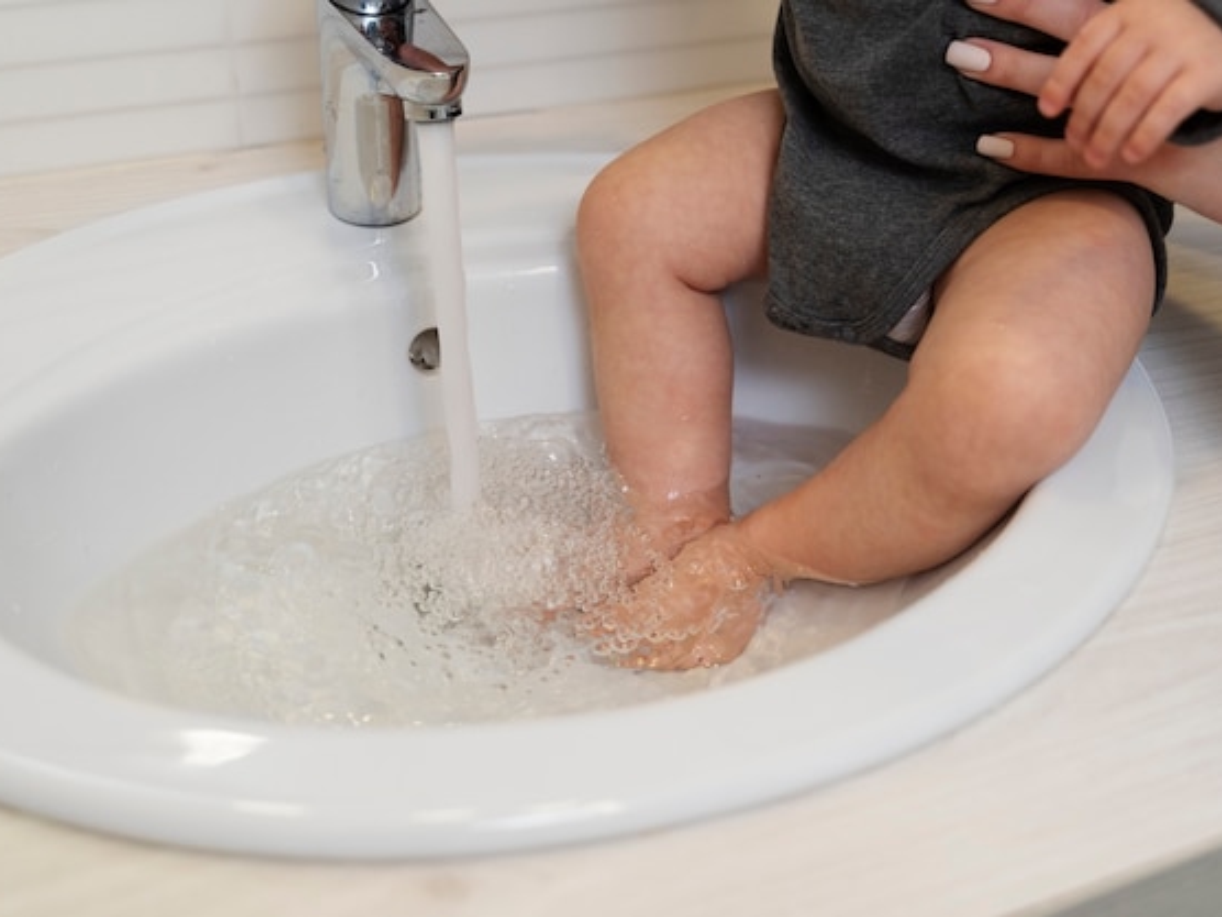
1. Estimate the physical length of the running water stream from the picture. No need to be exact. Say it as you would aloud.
Sixteen centimetres
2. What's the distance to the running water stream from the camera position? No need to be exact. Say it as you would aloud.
One hundred ten centimetres
